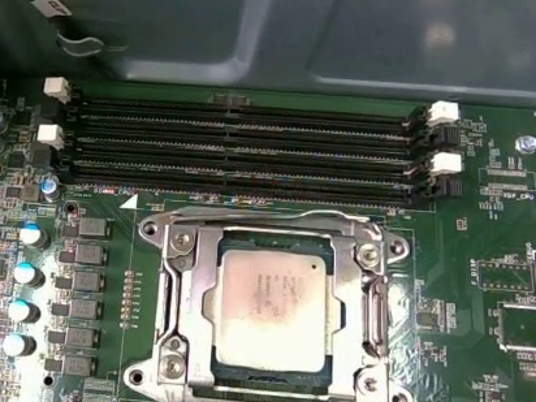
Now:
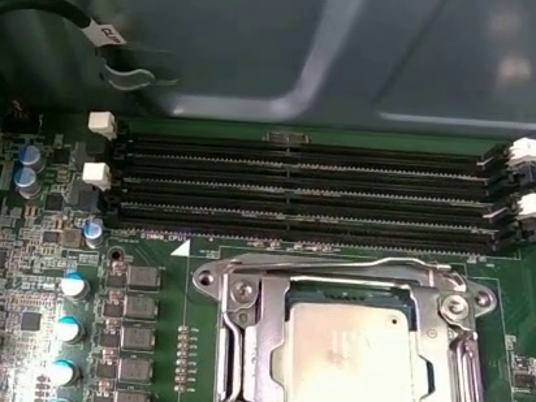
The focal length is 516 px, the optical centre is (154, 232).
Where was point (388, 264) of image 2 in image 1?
[313, 216]
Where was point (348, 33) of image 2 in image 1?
[270, 5]
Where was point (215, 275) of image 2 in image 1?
[159, 225]
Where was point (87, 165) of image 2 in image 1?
[42, 127]
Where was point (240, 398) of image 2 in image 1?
[175, 333]
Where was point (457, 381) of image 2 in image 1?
[366, 319]
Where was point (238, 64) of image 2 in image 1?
[179, 32]
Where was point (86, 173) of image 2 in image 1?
[40, 134]
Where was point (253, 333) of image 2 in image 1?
[188, 277]
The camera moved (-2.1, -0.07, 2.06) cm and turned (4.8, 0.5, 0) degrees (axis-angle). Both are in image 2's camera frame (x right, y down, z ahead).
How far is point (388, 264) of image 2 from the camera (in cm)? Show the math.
Match in image 1: (313, 216)
Lens distortion: small
Without the rotation = (313, 216) rotated by (-4.8, -0.5, 0) degrees = (308, 259)
Parallax in x = 308 - 388 = -80 px
Pixels from centre = 308 - 154 = 154 px
Depth = (focal length * move right - pixels from centre * move ahead) / parallax = (516 * (-2.1) - 154 * 2.06) / (-80) = (-1083.6 - 317.24) / (-80) = -1400.84 / (-80) = 17.5 cm
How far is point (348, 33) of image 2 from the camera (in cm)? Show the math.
Match in image 1: (270, 5)
Lens distortion: small
Without the rotation = (270, 5) rotated by (-4.8, -0.5, 0) degrees = (262, 55)
Parallax in x = 262 - 348 = -86 px
Pixels from centre = 262 - 154 = 108 px
Depth = (focal length * move right - pixels from centre * move ahead) / parallax = (516 * (-2.1) - 108 * 2.06) / (-86) = (-1083.6 - 222.48) / (-86) = -1306.08 / (-86) = 15.2 cm
